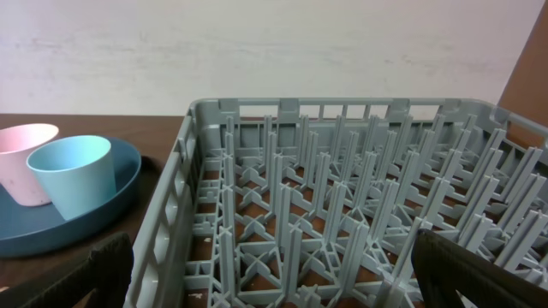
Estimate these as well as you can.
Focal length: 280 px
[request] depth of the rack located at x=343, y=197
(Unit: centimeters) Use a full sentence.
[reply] From the lens, the rack located at x=343, y=197 is about 27.7 centimeters away.
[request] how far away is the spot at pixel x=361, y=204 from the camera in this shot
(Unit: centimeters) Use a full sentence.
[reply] As far as I can tell, the spot at pixel x=361, y=204 is 33.8 centimeters from the camera.
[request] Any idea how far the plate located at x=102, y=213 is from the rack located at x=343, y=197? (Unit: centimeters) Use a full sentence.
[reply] The rack located at x=343, y=197 lies at a distance from the plate located at x=102, y=213 of about 25.2 centimeters.
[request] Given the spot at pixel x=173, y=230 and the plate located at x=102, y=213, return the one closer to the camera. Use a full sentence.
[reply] Comparing the spot at pixel x=173, y=230 with the plate located at x=102, y=213, the nearer to the camera is the spot at pixel x=173, y=230.
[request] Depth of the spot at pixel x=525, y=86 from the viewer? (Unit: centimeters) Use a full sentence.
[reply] In camera coordinates, the spot at pixel x=525, y=86 has a depth of 56.1 centimeters.
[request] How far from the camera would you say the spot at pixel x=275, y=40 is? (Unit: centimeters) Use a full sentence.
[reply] Looking through the camera, the spot at pixel x=275, y=40 is about 53.6 centimeters away.
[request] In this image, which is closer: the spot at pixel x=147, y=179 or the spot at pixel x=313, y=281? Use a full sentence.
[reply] Looking at the spot at pixel x=147, y=179 and the spot at pixel x=313, y=281, the camera sits closer to the spot at pixel x=313, y=281.
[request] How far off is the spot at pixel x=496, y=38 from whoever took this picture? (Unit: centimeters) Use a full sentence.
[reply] Seen from the camera, the spot at pixel x=496, y=38 lies at a depth of 54.8 centimeters.
